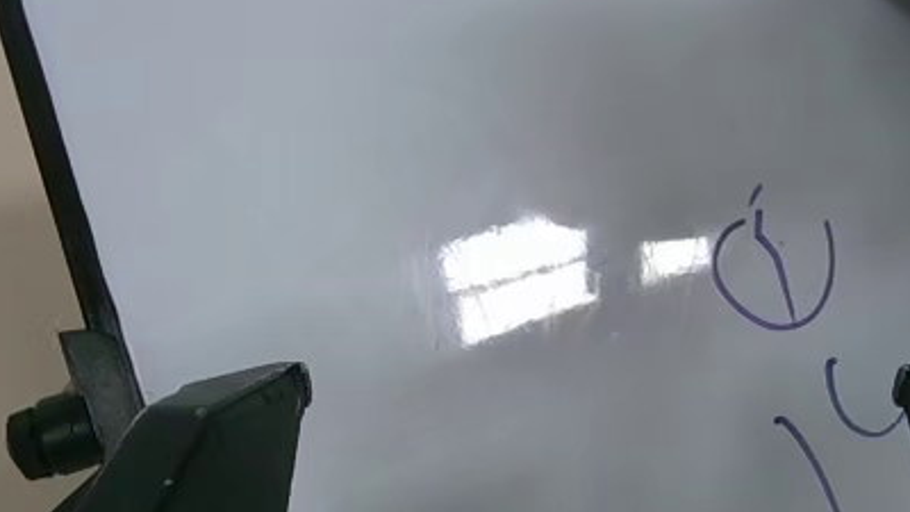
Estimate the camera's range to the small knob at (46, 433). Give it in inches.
6 inches.
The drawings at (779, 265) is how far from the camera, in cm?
20 centimeters.
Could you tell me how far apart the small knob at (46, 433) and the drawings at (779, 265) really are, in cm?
15 centimeters.
